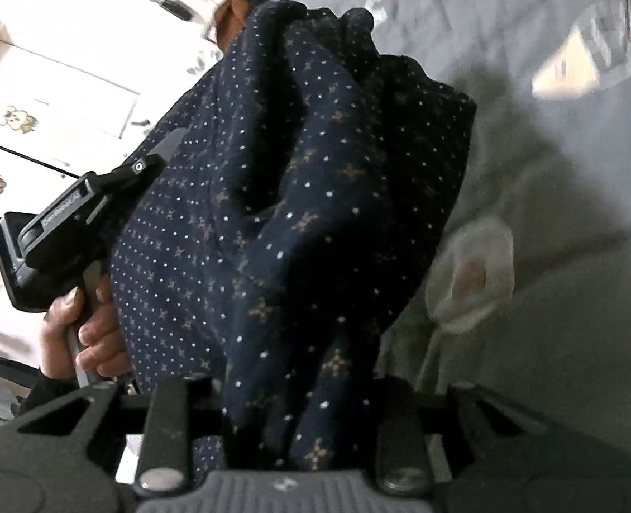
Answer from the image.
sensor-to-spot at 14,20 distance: 70 inches
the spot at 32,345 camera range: 84 inches
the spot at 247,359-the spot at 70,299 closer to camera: The spot at 247,359
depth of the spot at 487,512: 2 inches
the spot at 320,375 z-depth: 3 inches
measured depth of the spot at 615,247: 6 inches
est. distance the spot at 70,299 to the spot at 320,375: 9 inches
